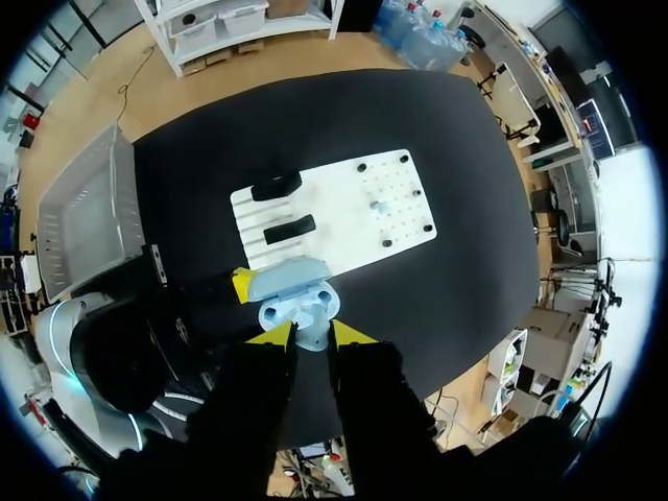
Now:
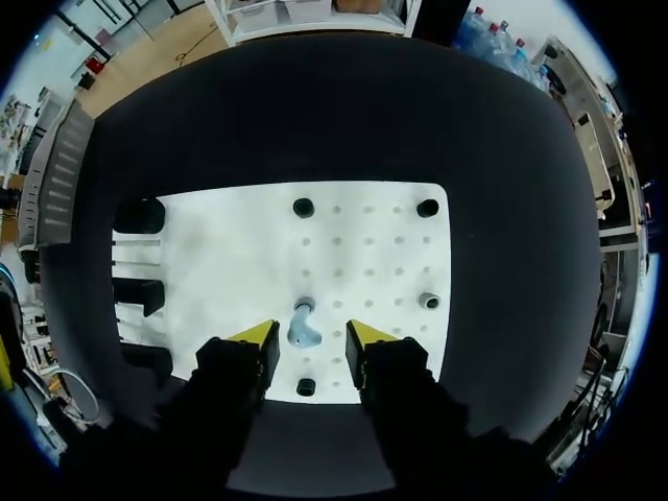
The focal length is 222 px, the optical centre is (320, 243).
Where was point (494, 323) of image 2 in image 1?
[449, 201]
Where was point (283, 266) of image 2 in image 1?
[360, 192]
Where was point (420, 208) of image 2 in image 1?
[401, 159]
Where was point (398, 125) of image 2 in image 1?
[381, 126]
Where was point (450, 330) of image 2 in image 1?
[430, 206]
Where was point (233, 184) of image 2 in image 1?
[321, 164]
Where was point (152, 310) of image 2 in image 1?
[310, 229]
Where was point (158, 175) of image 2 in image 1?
[263, 168]
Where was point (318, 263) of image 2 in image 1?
[372, 188]
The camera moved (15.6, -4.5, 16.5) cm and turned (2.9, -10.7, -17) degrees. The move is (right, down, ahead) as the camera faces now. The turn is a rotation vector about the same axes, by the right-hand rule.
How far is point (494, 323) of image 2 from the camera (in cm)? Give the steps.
In image 1: (449, 201)
Lens distortion: too large to triangulate
Depth by eye ~ 13.1 cm
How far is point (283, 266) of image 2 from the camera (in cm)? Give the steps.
In image 1: (360, 192)
Lens distortion: small
With the camera's turn undone = (360, 192) rotated by (-2.9, 10.7, 17) degrees = (416, 222)
Shift in x = 416 - 283 = 133 px
Pixels from centre = 416 - 320 = 96 px
Depth = (focal length * move right - pixels from centre * move ahead) / shift = (222 * 15.6 - 96 * 16.5) / 133 = (3463.2 - 1584) / 133 = 1879.2 / 133 = 14.1 cm
